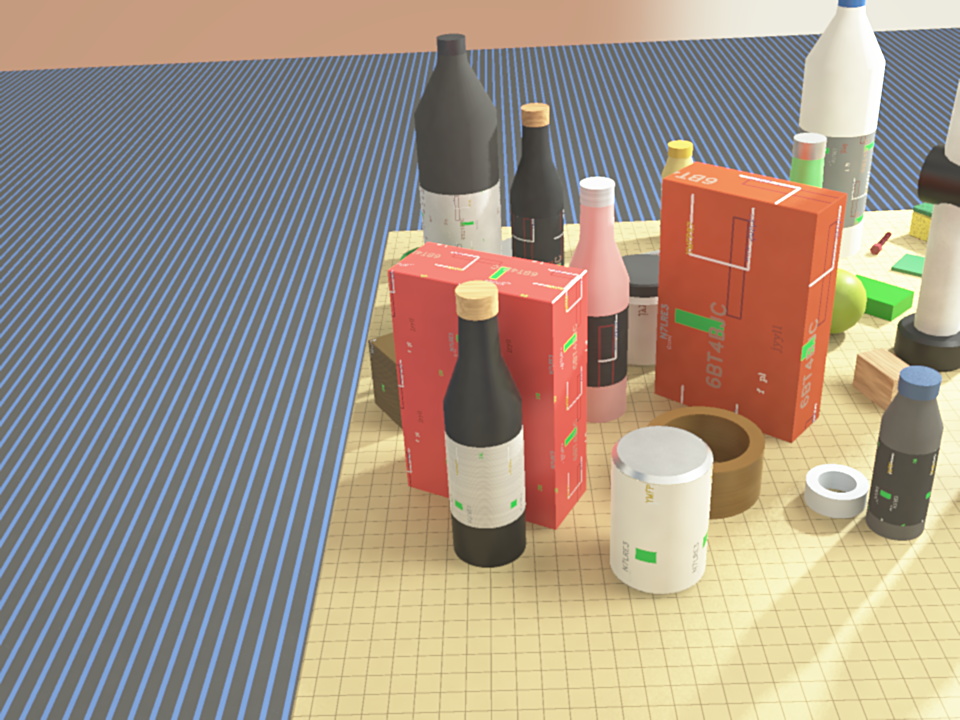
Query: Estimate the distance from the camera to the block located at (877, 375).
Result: The depth of the block located at (877, 375) is 1033 millimetres.
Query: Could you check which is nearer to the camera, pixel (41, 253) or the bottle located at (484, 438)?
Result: In this photo, of pixel (41, 253) and the bottle located at (484, 438), the one closer to the camera is the bottle located at (484, 438).
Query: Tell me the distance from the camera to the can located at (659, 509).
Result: By my estimate, the can located at (659, 509) is 781 millimetres from the camera.
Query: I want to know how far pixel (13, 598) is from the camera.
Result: In camera coordinates, pixel (13, 598) has a depth of 2010 millimetres.
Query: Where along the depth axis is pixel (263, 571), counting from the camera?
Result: Pixel (263, 571) is at a depth of 2044 millimetres.
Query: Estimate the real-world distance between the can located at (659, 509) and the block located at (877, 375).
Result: The Euclidean distance from the can located at (659, 509) to the block located at (877, 375) measures 367 millimetres.
